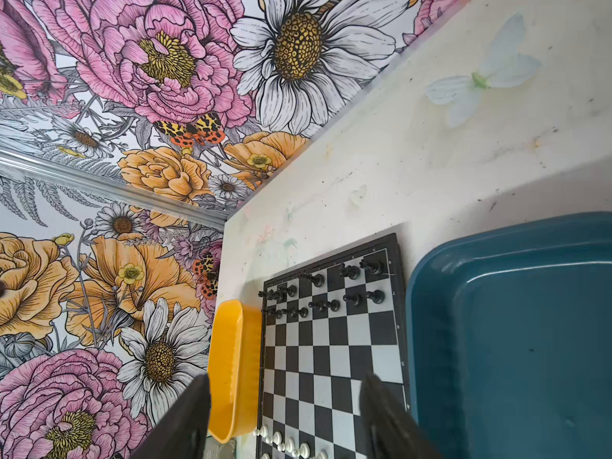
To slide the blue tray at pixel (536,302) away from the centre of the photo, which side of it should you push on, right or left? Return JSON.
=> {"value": "left"}
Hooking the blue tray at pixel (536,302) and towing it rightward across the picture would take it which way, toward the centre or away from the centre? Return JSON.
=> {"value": "away from the centre"}
